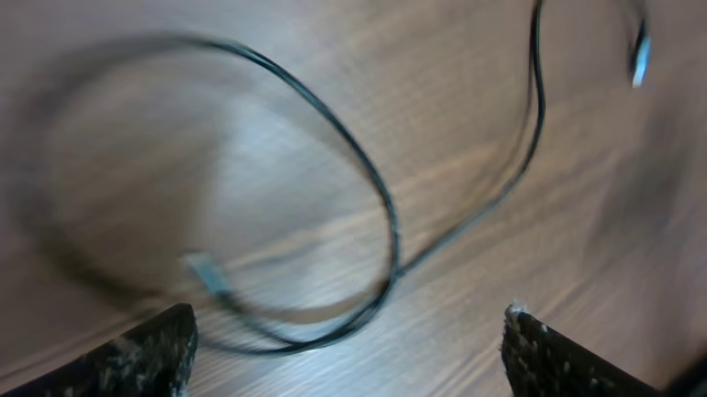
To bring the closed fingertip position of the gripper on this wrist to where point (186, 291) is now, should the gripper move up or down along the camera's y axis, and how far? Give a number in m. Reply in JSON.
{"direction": "down", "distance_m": 0.022}

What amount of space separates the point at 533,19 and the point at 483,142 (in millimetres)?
105

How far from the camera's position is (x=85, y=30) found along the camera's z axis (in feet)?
0.588

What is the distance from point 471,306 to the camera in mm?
294

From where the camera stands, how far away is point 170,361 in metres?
0.083

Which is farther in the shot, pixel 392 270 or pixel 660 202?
pixel 660 202

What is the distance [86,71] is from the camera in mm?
182

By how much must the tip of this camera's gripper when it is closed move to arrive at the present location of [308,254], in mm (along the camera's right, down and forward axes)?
(-29, 3, 143)

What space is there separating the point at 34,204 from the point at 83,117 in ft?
0.167

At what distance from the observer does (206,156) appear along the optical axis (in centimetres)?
20.7

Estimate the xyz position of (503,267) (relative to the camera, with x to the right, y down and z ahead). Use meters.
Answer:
(0.125, 0.057, 0.300)

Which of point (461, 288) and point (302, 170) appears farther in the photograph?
point (461, 288)

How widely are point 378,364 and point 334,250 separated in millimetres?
99

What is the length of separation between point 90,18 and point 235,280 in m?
0.161

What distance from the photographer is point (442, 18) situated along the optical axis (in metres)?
0.249

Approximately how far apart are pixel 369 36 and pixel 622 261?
333 millimetres

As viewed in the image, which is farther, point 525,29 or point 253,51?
point 525,29

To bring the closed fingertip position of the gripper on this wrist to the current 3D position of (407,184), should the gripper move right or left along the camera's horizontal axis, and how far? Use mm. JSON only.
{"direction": "right", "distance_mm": 39}

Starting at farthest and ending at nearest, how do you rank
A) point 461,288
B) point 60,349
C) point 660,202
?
1. point 660,202
2. point 461,288
3. point 60,349

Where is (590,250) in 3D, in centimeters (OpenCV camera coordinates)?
(22.3, 4.9, 33.6)

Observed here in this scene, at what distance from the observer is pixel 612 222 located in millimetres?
342

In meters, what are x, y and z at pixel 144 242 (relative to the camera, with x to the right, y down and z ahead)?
(-0.119, 0.024, 0.202)

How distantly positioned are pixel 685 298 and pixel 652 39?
0.292 m

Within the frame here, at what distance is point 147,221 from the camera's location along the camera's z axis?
20.1 cm

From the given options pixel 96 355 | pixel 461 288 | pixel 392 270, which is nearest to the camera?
pixel 96 355

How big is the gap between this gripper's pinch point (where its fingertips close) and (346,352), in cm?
18.0

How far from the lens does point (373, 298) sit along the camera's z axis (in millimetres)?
260
